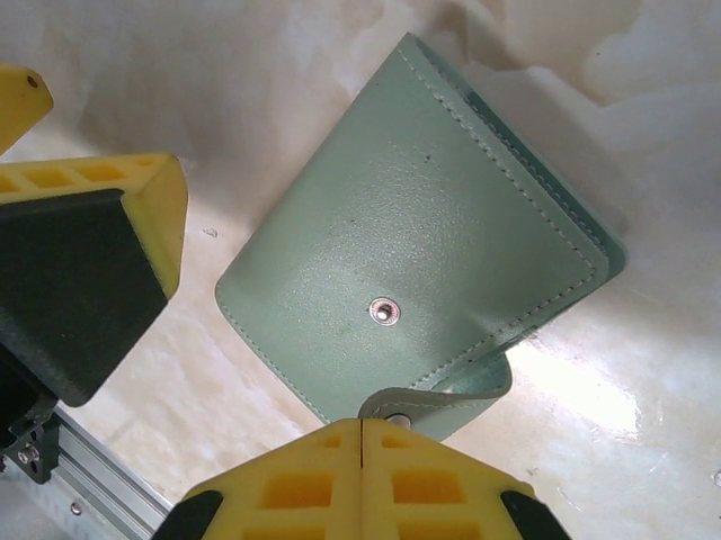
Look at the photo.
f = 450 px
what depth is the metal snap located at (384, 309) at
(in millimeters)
119 mm.
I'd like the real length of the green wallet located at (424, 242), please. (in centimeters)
10.4 cm.
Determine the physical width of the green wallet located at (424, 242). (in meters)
0.071 m.
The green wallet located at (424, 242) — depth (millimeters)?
107 mm.
